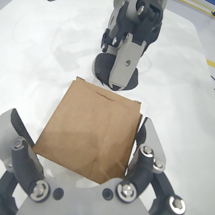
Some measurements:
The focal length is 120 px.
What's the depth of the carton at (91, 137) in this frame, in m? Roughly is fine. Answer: Around 0.10 metres.
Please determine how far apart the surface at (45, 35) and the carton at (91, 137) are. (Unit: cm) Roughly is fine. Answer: That's roughly 27 centimetres.
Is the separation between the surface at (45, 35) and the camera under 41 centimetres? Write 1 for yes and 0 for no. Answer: 1
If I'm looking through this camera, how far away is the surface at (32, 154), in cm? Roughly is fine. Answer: The camera is 7 centimetres from the surface at (32, 154).
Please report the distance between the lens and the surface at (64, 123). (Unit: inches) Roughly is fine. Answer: Maybe 4 inches.
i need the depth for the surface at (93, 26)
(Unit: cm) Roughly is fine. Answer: Maybe 30 centimetres.
